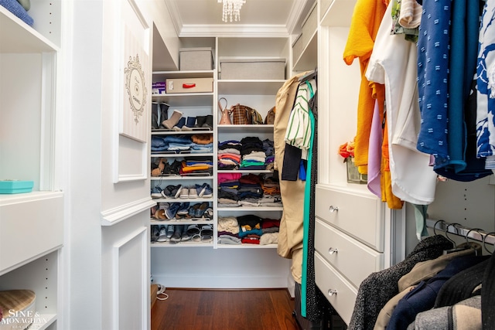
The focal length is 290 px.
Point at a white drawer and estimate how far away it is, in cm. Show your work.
Location: (335, 288)
Endpoints: (315, 253), (351, 315)
Size in the image = √((351 − 315)² + (315 − 253)²) = 72 px
True size ≈ 40.2 cm
Distance from the camera = focal length × true size ÷ size in the image = 290 × 40.2 ÷ 72 = 161.9 cm
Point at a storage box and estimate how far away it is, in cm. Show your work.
Location: (252, 68)
Endpoints: (220, 67), (285, 69)
Size in the image = √((285 − 220)² + (69 − 67)²) = 65 px
True size ≈ 61.4 cm
Distance from the camera = focal length × true size ÷ size in the image = 290 × 61.4 ÷ 65 = 273.9 cm
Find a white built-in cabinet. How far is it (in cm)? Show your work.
Location: (213, 253)
Endpoints: (213, 287), (231, 37)
Size in the image = √((231 − 213)² + (287 − 37)²) = 251 px
True size ≈ 254.8 cm
Distance from the camera = focal length × true size ÷ size in the image = 290 × 254.8 ÷ 251 = 294.4 cm
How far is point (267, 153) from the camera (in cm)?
279.1
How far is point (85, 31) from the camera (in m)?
1.342
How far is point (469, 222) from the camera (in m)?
1.244
